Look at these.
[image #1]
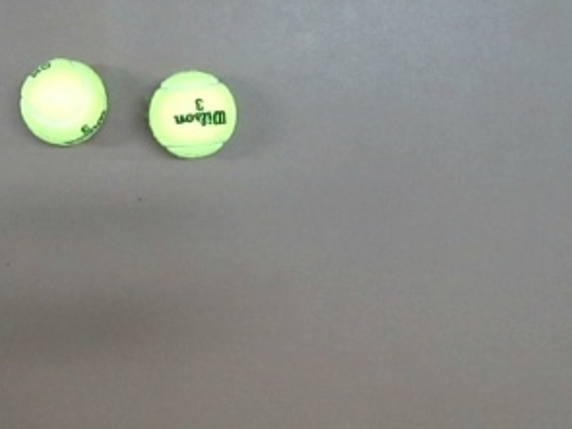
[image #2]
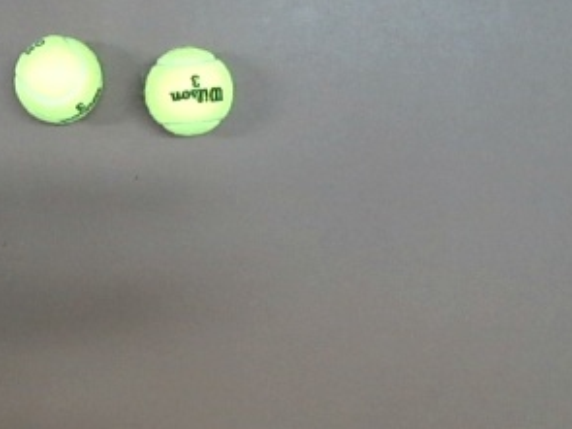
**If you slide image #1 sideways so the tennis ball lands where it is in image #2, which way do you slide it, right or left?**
right

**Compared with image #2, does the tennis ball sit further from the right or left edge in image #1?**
right

